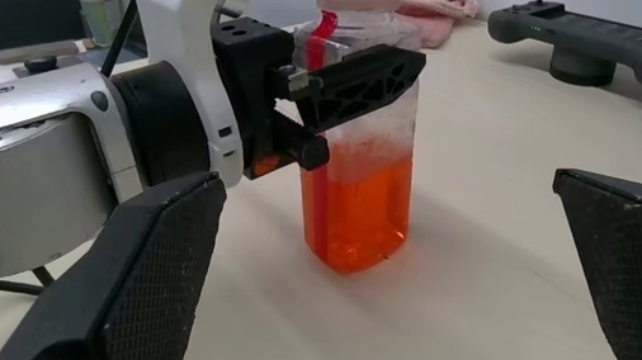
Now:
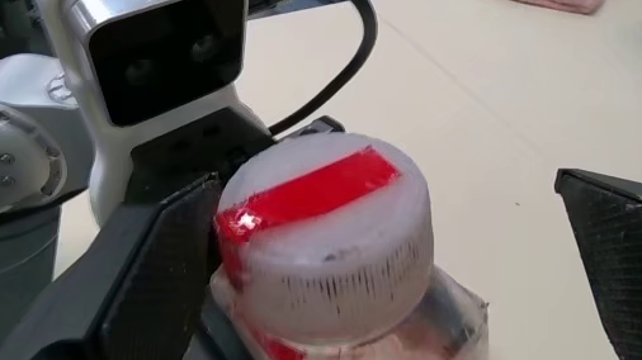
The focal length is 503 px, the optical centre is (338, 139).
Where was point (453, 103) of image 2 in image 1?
hidden
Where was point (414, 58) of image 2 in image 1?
hidden
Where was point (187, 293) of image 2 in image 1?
on the gripper
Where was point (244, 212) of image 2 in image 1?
moved
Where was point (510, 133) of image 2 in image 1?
hidden
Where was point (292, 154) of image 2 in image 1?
moved
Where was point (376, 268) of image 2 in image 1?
moved
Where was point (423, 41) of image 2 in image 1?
hidden
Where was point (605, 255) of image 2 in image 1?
on the gripper
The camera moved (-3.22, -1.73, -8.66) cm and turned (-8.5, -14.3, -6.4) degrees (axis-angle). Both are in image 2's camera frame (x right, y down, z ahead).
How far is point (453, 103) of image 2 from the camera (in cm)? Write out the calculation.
In image 1: hidden, so can't triangulate
Depth by eye: about 47.4 cm
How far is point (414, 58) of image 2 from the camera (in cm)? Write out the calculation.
In image 1: hidden, so can't triangulate
Depth by eye: about 55.2 cm
